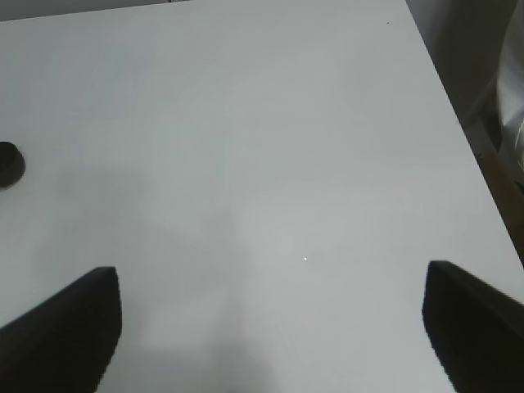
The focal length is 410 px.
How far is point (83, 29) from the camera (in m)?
0.607
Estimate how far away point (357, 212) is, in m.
0.435
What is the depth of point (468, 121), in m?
0.895
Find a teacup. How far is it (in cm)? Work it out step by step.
Location: (8, 164)
Opposite edges: (12, 143), (12, 185)
Apparent size = 185 - 143 = 42 px
Actual size ~ 4.8 cm
Distance from the camera = focal length * actual size / apparent size = 410 * 4.8 / 42 = 46.9 cm
